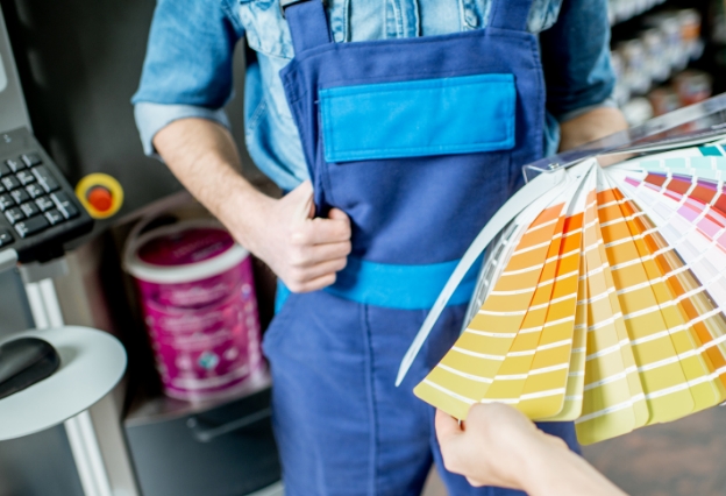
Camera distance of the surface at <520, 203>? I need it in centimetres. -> Around 91.1 centimetres.
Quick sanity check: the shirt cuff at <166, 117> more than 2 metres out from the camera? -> No
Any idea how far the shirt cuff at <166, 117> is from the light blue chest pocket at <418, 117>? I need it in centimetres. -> 34.0 centimetres or so.
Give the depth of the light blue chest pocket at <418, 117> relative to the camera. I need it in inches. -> Close to 38.2 inches.
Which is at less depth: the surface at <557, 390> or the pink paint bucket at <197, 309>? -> The surface at <557, 390> is the nearer one.
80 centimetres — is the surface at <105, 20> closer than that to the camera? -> No
